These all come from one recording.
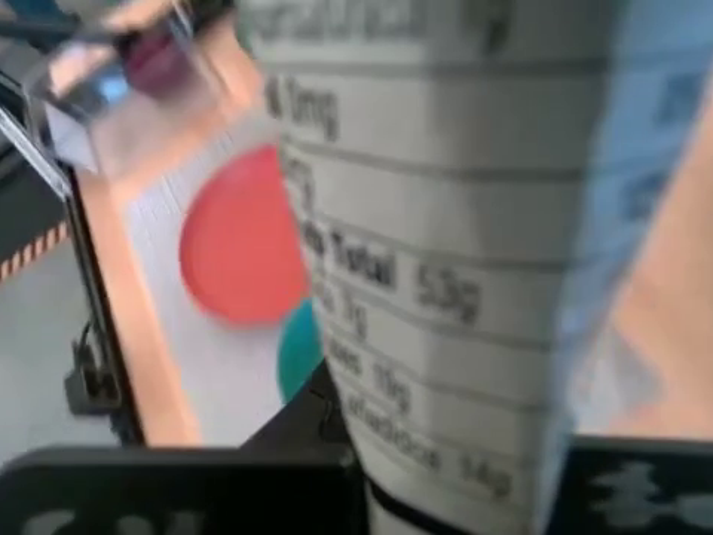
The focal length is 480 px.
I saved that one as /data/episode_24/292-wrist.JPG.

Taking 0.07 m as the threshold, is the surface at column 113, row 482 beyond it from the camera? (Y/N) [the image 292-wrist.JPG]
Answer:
N.
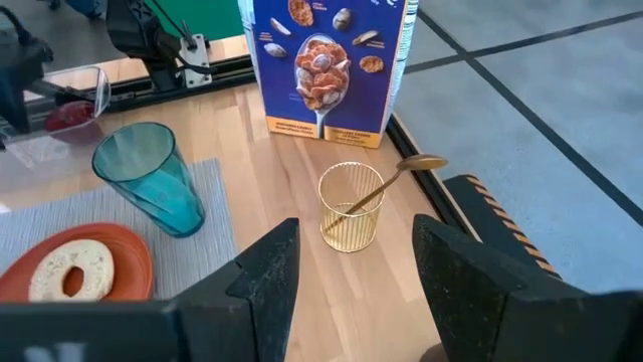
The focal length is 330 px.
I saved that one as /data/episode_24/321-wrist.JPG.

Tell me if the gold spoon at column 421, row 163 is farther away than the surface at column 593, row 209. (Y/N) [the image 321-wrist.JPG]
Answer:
N.
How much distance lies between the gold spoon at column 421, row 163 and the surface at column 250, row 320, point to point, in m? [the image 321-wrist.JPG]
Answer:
Just about 0.309 m.
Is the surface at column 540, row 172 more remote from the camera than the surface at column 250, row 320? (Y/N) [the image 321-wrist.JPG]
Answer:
Y.
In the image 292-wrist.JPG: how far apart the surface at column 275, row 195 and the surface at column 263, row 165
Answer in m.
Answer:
approx 0.040 m
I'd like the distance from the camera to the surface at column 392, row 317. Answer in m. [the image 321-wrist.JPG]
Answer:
Approximately 0.399 m.
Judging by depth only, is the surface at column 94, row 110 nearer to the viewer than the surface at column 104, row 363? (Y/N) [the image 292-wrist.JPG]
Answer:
N.
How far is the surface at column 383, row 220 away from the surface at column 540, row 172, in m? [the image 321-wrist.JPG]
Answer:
I'd say 1.469 m.
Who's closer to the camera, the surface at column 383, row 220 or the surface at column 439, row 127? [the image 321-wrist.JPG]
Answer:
The surface at column 383, row 220 is the nearer one.
